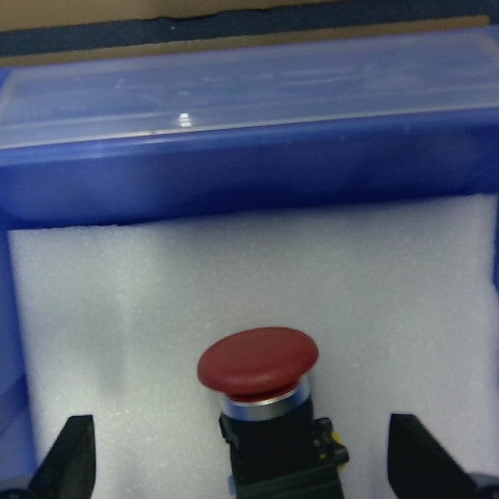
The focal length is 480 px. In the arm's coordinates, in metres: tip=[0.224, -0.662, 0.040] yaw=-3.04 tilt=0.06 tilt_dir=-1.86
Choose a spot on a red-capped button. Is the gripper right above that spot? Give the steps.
Red-capped button: pixel (253, 364)
Going straight down, the gripper lands at: (246, 424)
Gap right in the image: about 0.001 m
Gap up in the image: about 0.025 m
Image right, in the arm's axes = (cos(yaw), sin(yaw)) = (cos(-3.04), sin(-3.04)) = (-0.995, -0.101)
Image up, in the arm's axes = (-sin(yaw), cos(yaw)) = (0.101, -0.995)
Move = gap right * image right + gap up * image up = 0.001 * (-0.995, -0.101) + 0.025 * (0.101, -0.995) = (0.002, -0.025) m
New position = tip + move = (0.224, -0.662) + (0.002, -0.025) = (0.226, -0.687) m
Distance to move = sqrt(0.002^2 + (-0.025)^2) = 0.025 m
Lined up (within 0.02 m)? 0.025 >= 0.02, so no
